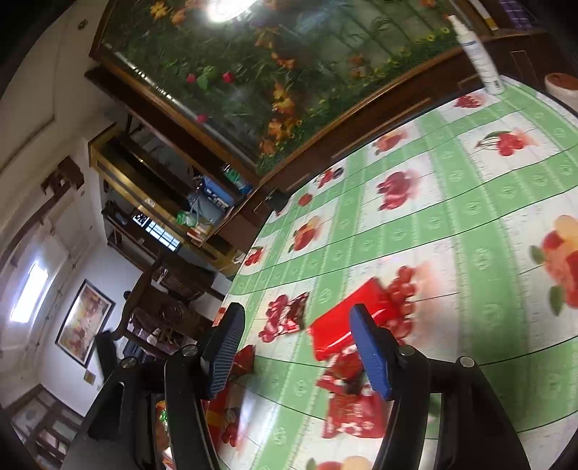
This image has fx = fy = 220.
Along the camera's depth axis, how much farther is the small patterned packet seen at (289, 318) than the flat red packet seen at (339, 332)? In cm, please. Tell me briefly. About 8.4 centimetres further away.
Along the camera's depth axis, how much farther is the surface at (229, 414) than the surface at (457, 312)? In cm, please. Tell me briefly. About 12.0 centimetres further away.
Along the camera's depth axis, how much farther is the surface at (435, 114) than the surface at (371, 415)? In cm, please. Tell me briefly. About 21.1 centimetres further away.
Along the camera's depth axis, how much farther is the surface at (416, 310) than the surface at (418, 354)? In cm, please. Tell me briefly. About 10.9 centimetres further away.
